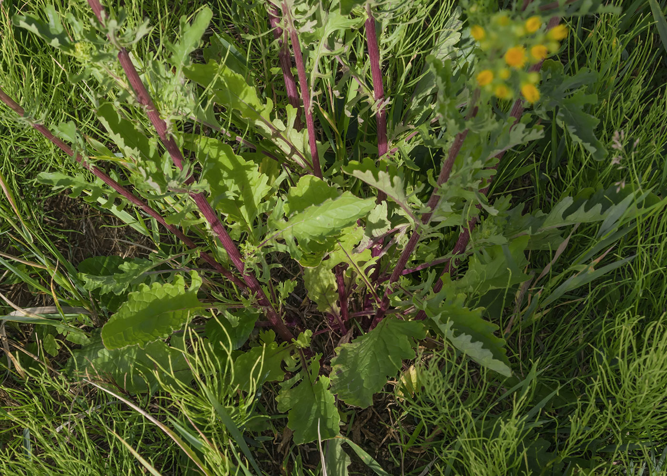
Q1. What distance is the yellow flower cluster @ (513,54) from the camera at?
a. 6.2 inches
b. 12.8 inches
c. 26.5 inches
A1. b

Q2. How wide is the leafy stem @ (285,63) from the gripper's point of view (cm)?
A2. 0.8 centimetres

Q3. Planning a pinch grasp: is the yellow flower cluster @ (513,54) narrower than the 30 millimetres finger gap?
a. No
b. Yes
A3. a

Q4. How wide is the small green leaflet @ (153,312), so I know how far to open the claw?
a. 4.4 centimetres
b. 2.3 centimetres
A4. a

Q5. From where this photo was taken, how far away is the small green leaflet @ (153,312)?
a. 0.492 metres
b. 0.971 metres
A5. a

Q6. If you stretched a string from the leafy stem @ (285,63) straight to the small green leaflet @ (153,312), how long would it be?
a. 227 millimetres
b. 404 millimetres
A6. a

